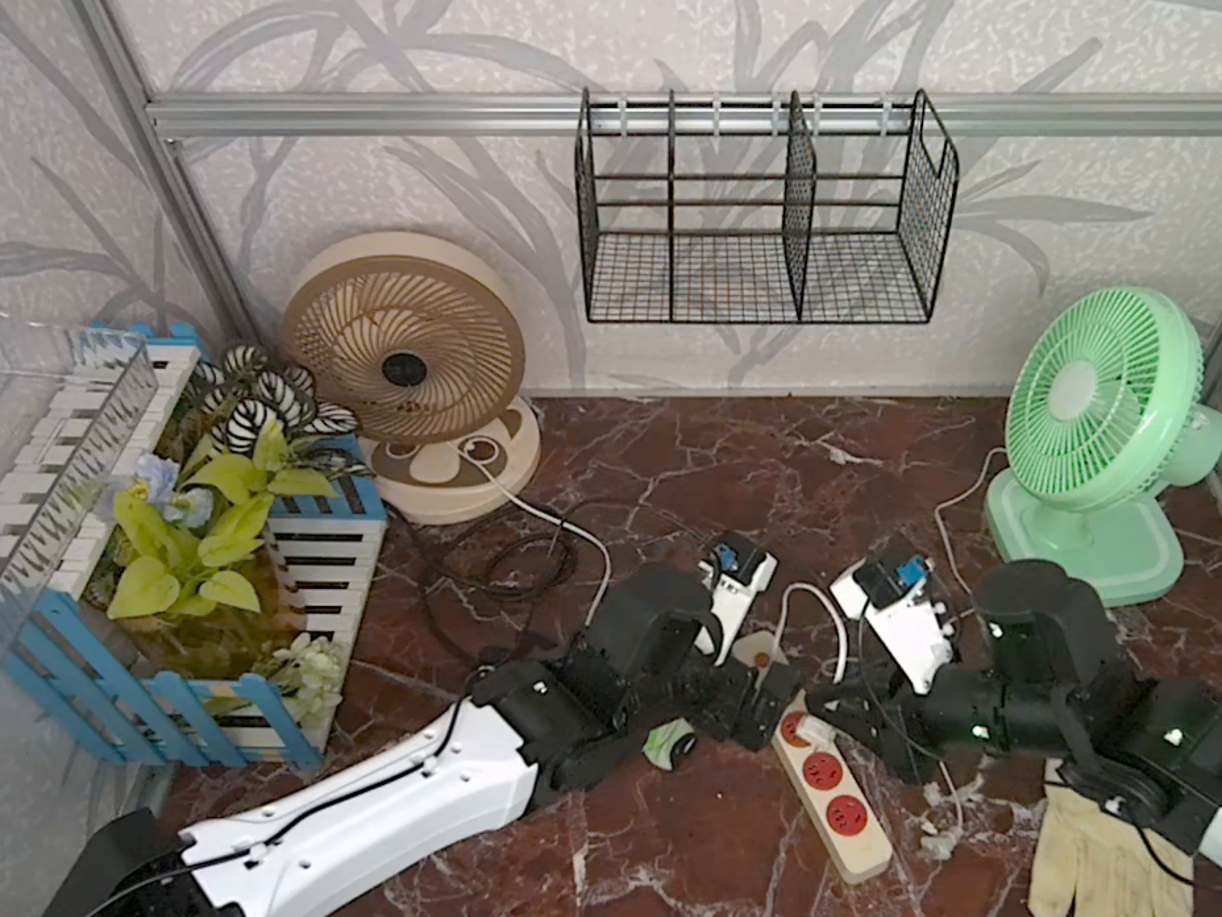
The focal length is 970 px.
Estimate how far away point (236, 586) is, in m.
0.757
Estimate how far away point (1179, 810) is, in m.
0.515
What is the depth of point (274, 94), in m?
0.960
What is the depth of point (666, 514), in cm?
111.8
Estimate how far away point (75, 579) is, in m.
0.728
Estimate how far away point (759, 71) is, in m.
0.958
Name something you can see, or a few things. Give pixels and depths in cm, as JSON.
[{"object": "beige desk fan", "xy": [412, 340], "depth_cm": 93.6}, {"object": "blue white wooden crate", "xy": [154, 581], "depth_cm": 74.6}, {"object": "green potted plant", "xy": [185, 532], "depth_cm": 81.7}]
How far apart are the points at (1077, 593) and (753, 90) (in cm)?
63.4
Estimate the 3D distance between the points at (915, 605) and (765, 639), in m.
0.365
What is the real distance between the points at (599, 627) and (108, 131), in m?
0.736
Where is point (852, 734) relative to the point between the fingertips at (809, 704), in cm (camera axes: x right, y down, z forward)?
2.7, 1.4, -3.0
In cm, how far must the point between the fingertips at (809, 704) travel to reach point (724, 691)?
6.3
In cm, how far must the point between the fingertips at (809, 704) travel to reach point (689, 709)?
9.0
